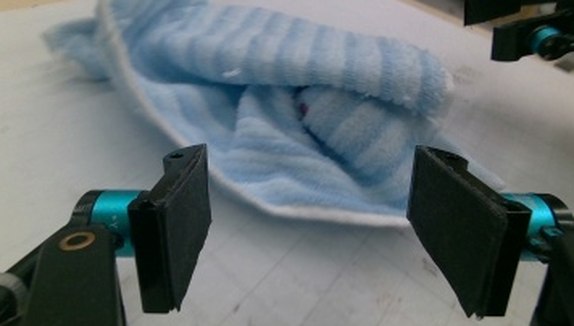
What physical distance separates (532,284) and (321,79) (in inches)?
5.86

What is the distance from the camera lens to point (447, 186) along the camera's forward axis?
8.7 cm

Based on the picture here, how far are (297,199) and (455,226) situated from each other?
0.090m

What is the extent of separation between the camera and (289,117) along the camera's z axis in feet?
0.647

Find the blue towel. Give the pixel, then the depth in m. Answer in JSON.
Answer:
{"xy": [273, 105], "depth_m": 0.197}

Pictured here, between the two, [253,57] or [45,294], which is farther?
[253,57]

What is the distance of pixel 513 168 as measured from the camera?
25.1 centimetres

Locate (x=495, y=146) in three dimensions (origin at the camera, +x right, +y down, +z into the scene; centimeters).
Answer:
(15.7, -1.3, 26.8)

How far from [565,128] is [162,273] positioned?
366 mm

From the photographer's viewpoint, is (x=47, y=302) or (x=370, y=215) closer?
(x=47, y=302)

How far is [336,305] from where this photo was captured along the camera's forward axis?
150 millimetres

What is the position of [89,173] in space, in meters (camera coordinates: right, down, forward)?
(-0.098, 0.005, 0.170)

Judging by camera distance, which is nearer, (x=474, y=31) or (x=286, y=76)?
(x=286, y=76)

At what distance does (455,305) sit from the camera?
6.41 inches

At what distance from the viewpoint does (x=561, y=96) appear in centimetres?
36.0

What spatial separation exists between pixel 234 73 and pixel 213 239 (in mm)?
92

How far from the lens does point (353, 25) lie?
38.4 centimetres

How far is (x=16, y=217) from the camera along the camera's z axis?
0.479 feet
